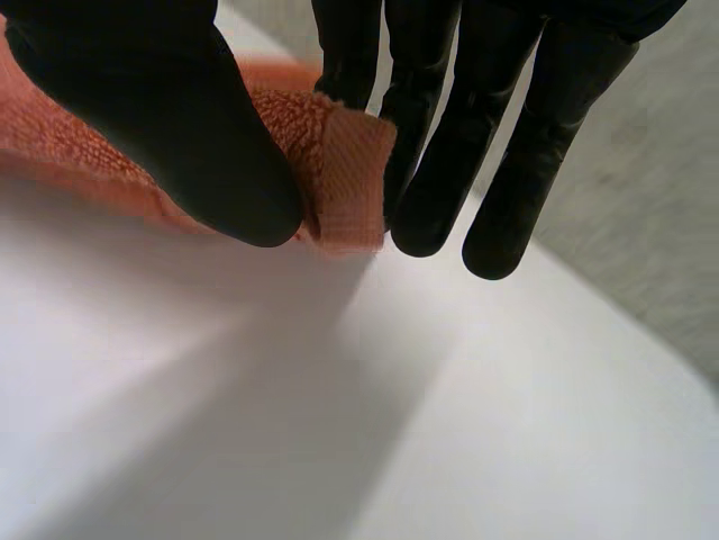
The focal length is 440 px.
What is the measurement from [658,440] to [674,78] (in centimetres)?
35.0

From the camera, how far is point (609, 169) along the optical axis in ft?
1.61

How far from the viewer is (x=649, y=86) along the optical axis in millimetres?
453

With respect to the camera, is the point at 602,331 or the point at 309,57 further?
the point at 309,57

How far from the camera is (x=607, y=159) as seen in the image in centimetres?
49.0

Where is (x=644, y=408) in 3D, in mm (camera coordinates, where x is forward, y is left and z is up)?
(381, -251, -124)

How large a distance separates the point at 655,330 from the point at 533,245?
0.18 meters

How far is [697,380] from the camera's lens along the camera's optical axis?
1.509 feet

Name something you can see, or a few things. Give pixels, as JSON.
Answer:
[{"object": "towel", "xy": [343, 180]}]

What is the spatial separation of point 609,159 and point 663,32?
0.419ft

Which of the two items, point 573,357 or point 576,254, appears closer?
point 573,357

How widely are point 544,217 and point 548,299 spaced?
5.67 inches

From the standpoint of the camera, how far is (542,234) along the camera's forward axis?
547 mm

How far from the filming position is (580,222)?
52.2 centimetres

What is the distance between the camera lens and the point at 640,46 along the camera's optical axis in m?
0.45

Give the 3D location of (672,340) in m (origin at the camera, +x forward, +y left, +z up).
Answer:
(0.510, -0.369, -0.086)

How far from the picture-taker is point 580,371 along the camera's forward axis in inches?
14.78
